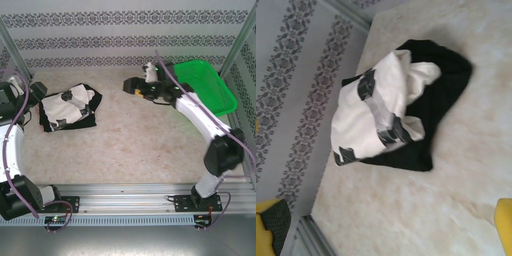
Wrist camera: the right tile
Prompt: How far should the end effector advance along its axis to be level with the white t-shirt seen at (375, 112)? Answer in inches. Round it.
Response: approx. 12 inches

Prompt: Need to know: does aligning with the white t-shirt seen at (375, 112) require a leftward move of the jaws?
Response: yes

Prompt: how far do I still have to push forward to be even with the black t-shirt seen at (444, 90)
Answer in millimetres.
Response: approx. 316 millimetres

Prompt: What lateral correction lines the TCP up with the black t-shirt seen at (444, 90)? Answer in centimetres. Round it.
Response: right: 10 centimetres

